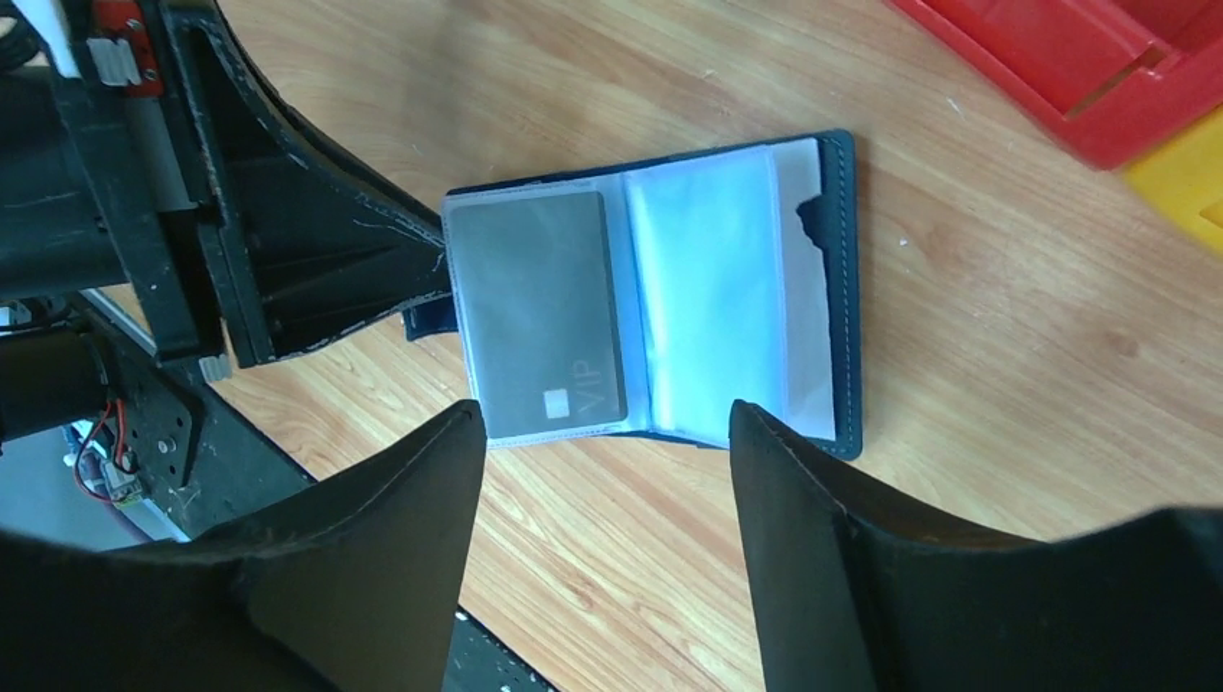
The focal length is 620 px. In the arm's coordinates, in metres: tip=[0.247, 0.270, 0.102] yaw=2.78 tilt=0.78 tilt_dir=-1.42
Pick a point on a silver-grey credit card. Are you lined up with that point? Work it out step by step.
Silver-grey credit card: pixel (528, 251)
Going straight down, the gripper lands at: (683, 352)
Gap right in the image ~ -0.053 m
Gap up in the image ~ 0.033 m
Image right, in the arm's axes = (cos(yaw), sin(yaw)) = (cos(2.78), sin(2.78)) = (-0.935, 0.354)
Image up, in the arm's axes = (-sin(yaw), cos(yaw)) = (-0.354, -0.935)
Move = gap right * image right + gap up * image up = -0.053 * (-0.935, 0.354) + 0.033 * (-0.354, -0.935) = (0.038, -0.050) m
Target = tip + move = (0.247, 0.270) + (0.038, -0.050) = (0.285, 0.220) m
Distance to move = sqrt(0.038**2 + (-0.050)**2) = 0.063 m
Lined up (within 0.02 m)? 0.063 >= 0.02, so no
